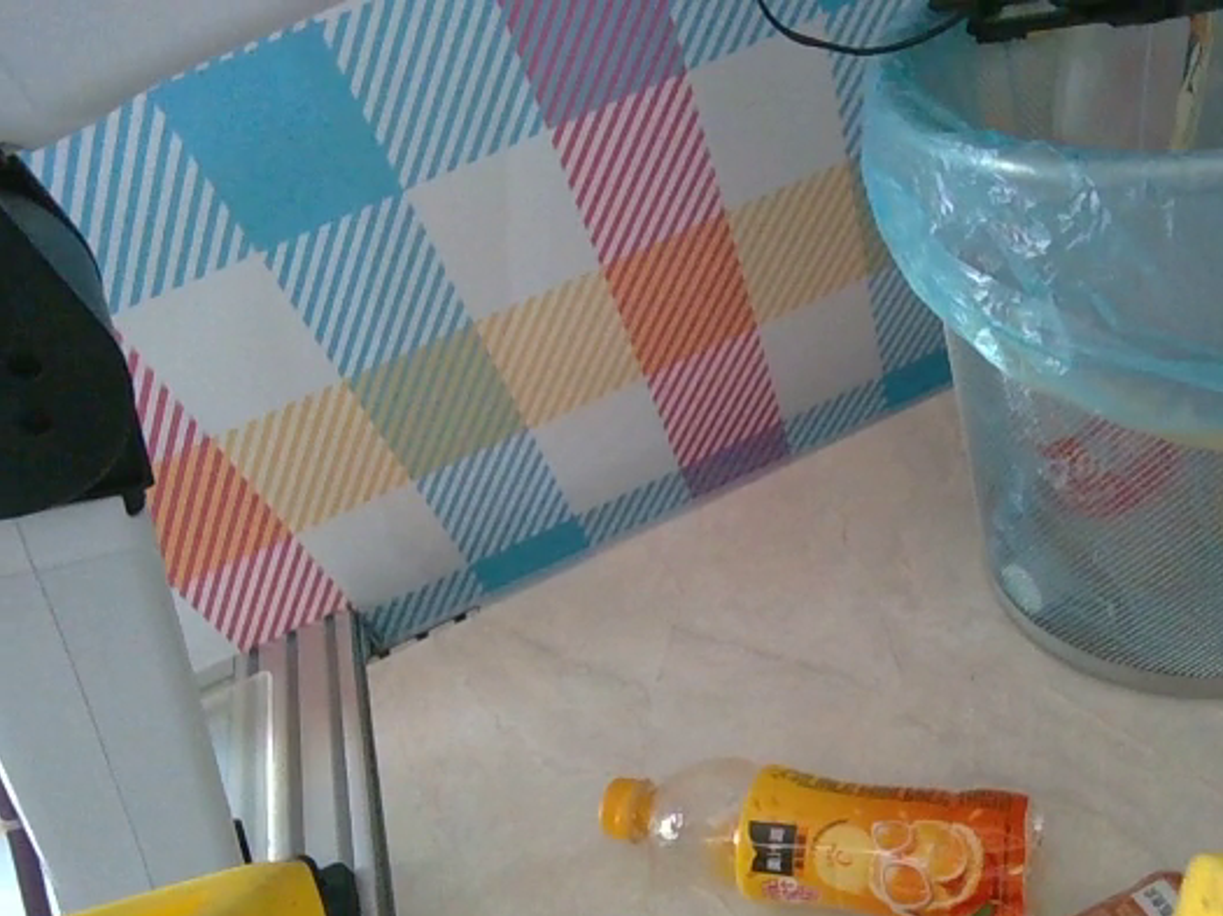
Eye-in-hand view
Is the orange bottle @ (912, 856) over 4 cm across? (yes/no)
Yes
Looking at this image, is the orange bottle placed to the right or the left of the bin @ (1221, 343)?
Left
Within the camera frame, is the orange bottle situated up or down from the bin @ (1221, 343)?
Down
